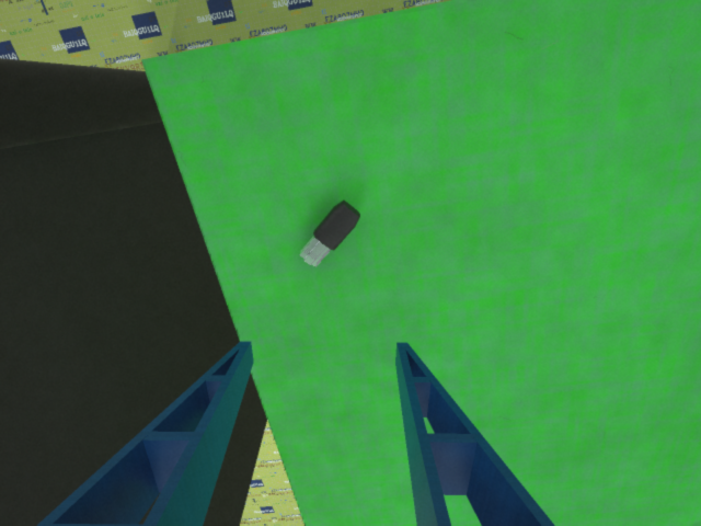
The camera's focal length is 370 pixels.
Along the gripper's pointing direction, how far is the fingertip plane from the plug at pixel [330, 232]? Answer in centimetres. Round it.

8

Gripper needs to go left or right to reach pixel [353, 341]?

right

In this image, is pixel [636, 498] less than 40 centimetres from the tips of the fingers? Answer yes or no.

yes

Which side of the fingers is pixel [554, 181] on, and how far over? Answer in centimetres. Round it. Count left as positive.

-12

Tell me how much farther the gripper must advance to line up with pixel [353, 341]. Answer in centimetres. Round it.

9

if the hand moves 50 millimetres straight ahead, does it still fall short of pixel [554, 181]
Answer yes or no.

yes

